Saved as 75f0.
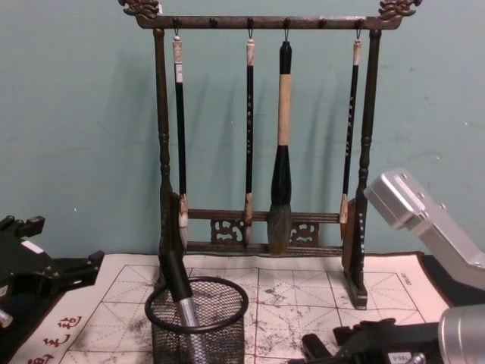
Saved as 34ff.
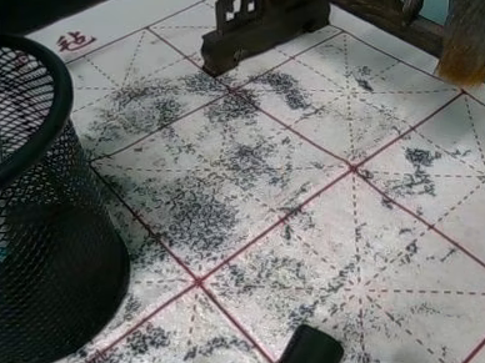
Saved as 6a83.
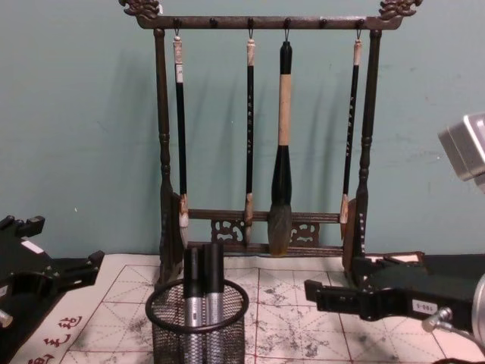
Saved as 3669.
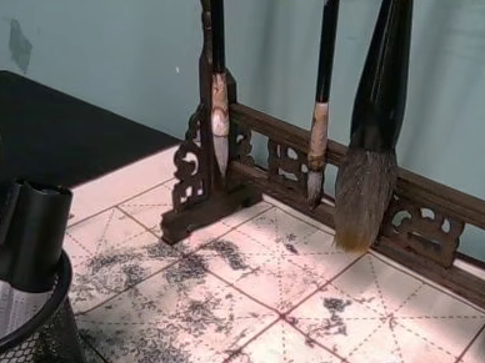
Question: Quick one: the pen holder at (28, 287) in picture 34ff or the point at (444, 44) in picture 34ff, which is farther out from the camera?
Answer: The farther one is the point at (444, 44) in picture 34ff.

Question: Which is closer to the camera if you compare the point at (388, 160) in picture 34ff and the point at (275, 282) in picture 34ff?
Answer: Should be the point at (275, 282) in picture 34ff.

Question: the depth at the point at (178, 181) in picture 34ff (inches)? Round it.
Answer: 10 in or so.

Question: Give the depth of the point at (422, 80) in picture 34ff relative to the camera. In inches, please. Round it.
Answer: Depth: 12 in.

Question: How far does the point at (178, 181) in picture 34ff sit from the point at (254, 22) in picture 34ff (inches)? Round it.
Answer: About 5 in, straight-line.

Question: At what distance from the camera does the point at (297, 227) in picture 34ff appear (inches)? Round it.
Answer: It's 9 in away.

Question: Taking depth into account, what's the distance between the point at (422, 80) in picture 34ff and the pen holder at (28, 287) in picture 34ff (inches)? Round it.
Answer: About 10 in, straight-line.

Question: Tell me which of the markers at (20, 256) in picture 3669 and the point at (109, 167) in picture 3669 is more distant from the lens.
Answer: Probably the point at (109, 167) in picture 3669.

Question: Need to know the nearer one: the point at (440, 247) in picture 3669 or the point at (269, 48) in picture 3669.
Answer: The point at (440, 247) in picture 3669 sits closer.

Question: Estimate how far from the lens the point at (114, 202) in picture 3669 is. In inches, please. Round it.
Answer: About 18 in from the camera.

